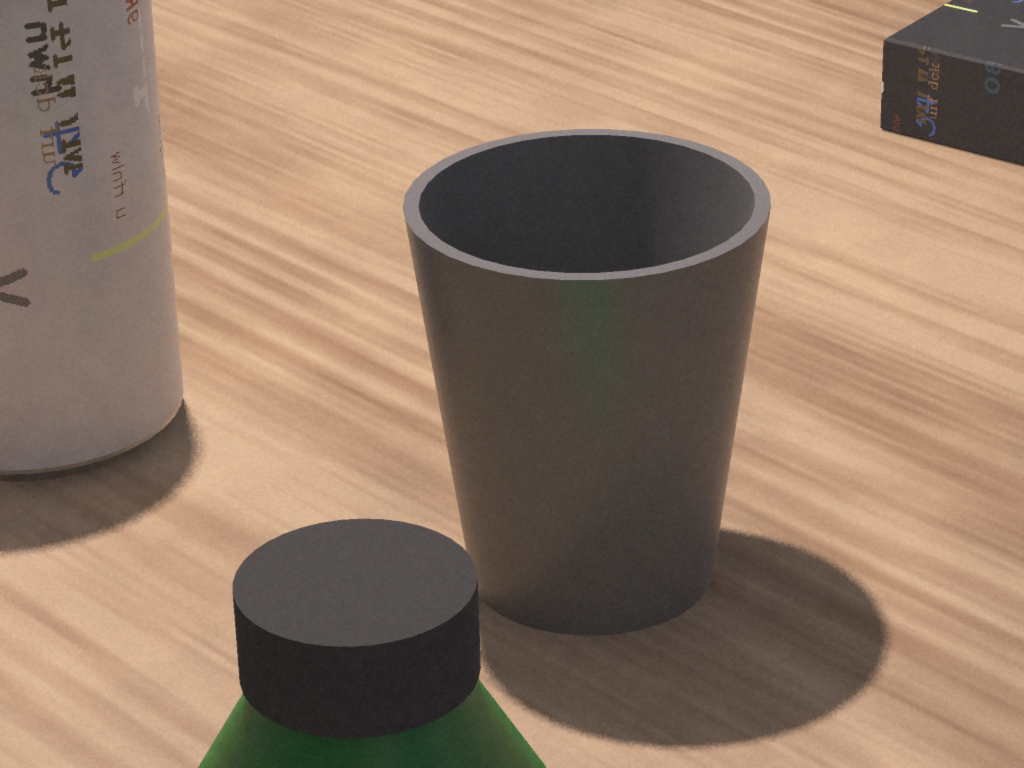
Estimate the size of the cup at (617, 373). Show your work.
Physical size: about 10.0 cm
Endpoints: (573, 129), (663, 621)
Size in the image = sqrt((663 - 573)^2 + (621 - 129)^2) = 500 px
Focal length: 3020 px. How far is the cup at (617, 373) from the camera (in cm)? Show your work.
Distance from the camera = focal length * physical size / size in the image = 3020 * 10.0 / 500 = 60.4 cm
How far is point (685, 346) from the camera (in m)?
0.561
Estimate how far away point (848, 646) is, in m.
0.589
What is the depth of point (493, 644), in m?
0.593
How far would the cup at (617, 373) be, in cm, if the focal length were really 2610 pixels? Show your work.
Distance from the camera = focal length * physical size / size in the image = 2610 * 10.0 / 500 = 52.2 cm
